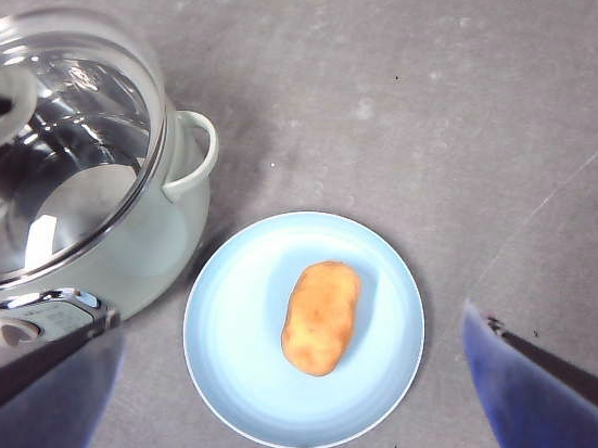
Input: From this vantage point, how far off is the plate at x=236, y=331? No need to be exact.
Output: 43 cm
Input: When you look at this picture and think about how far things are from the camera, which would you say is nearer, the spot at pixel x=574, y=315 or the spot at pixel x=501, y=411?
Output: the spot at pixel x=501, y=411
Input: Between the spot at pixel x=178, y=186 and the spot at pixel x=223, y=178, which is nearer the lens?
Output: the spot at pixel x=178, y=186
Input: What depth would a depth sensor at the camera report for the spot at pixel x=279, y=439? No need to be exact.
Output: 38 cm
